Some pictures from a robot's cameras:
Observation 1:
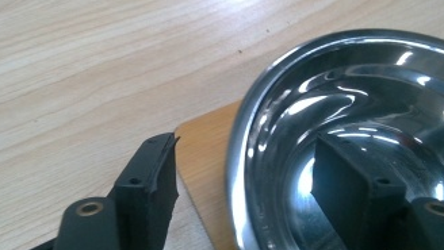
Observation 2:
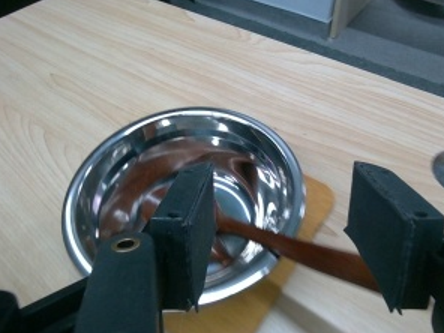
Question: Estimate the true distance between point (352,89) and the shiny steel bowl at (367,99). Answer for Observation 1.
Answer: 1.0 cm

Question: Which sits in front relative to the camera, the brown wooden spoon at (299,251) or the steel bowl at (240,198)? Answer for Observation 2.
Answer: the brown wooden spoon

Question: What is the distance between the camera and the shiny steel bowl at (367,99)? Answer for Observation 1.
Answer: 12.3 cm

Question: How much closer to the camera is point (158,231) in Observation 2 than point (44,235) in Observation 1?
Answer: 5.3 cm

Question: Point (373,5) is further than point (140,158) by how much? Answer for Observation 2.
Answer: 135.2 cm

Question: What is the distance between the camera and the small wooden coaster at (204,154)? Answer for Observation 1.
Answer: 14.7 cm

